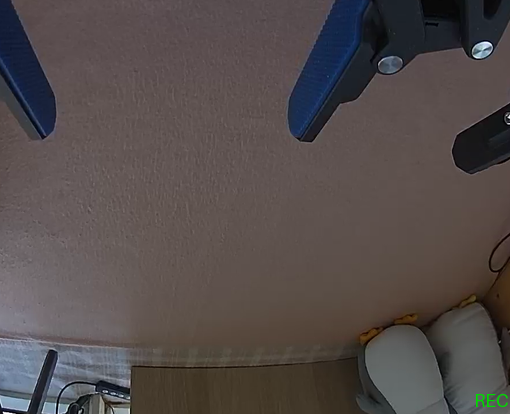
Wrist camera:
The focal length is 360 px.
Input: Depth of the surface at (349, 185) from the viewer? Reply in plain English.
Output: Estimated at 348 mm.
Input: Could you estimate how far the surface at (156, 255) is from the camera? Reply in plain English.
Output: About 340 mm from the camera.
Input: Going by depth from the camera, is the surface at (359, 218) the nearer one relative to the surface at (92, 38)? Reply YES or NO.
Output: NO.
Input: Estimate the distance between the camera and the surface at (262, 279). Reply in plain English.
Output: 394 mm, roughly.
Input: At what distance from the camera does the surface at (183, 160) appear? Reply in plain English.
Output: Approximately 290 mm.
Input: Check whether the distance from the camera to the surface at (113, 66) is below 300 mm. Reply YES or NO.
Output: YES.
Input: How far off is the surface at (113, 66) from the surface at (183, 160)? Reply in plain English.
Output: roughly 97 mm
